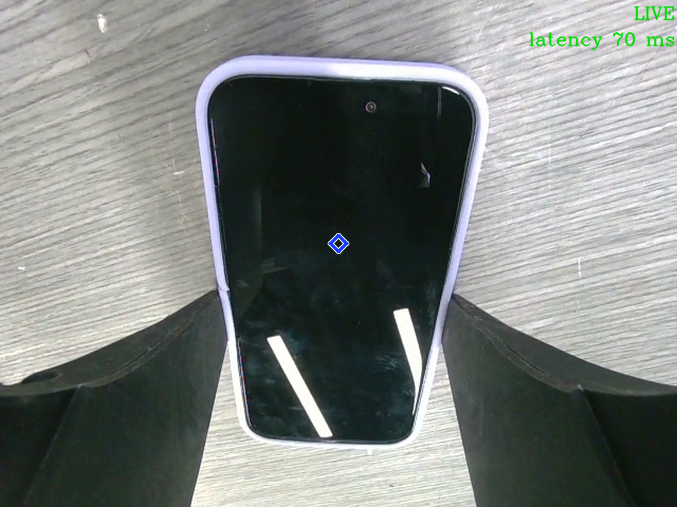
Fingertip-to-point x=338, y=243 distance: 3 cm.
